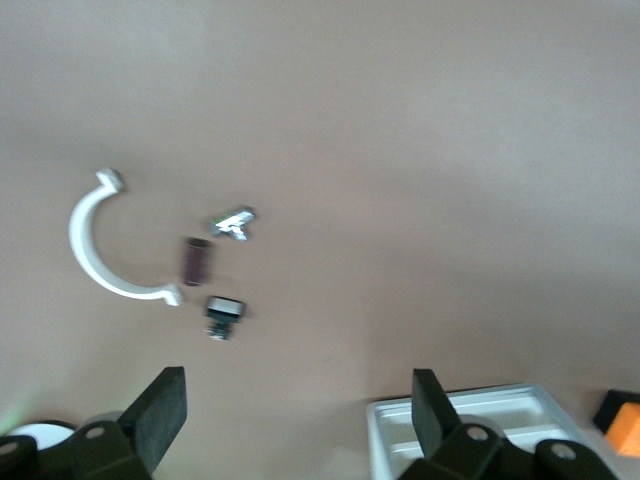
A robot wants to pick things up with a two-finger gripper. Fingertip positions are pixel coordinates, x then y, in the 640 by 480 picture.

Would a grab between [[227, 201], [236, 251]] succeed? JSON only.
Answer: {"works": true}

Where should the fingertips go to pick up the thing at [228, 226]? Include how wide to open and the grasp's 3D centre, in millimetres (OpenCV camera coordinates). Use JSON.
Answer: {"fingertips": [[233, 246], [242, 200]], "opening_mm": 68, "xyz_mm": [-115, -27, 523]}

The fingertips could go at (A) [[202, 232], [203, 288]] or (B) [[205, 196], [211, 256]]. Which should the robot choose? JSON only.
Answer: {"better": "A", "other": "finger_hits_object"}

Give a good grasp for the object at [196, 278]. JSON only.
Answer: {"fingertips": [[181, 258], [215, 263]]}

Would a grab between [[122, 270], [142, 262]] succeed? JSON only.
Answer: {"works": false, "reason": "misses"}

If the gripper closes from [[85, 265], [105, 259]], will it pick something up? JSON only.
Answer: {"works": true}

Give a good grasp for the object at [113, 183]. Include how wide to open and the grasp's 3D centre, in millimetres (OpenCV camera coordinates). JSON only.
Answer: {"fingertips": [[76, 263], [112, 258]], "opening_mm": 51, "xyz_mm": [-315, 24, 531]}

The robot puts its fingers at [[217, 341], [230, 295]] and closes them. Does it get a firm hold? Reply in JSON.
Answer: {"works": true}

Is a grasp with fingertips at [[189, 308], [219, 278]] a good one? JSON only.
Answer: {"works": false, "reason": "misses"}

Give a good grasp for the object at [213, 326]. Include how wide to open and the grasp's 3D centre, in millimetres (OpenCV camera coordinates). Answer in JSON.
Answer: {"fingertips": [[201, 306], [246, 320]], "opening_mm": 67, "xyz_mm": [-144, 101, 564]}

